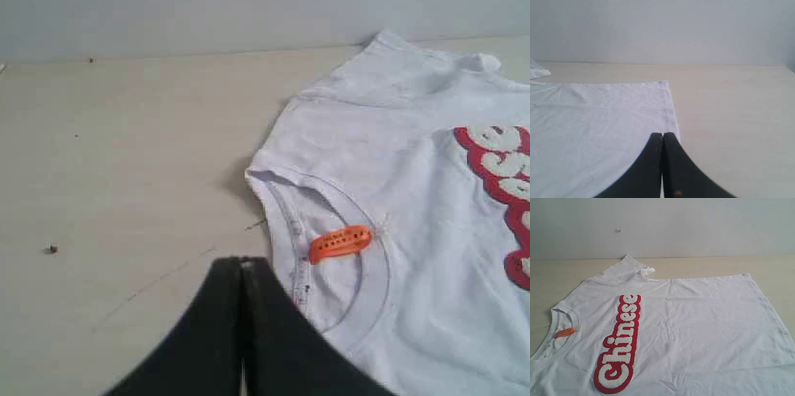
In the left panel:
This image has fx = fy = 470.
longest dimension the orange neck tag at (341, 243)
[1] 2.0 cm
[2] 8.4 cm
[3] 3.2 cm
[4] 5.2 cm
4
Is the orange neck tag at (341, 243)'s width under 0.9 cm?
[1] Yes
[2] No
2
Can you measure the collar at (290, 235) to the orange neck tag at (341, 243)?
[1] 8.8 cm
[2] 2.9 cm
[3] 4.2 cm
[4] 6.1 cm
3
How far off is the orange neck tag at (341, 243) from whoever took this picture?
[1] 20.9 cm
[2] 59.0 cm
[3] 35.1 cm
3
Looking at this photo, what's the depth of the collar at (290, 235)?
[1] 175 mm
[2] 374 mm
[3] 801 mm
2
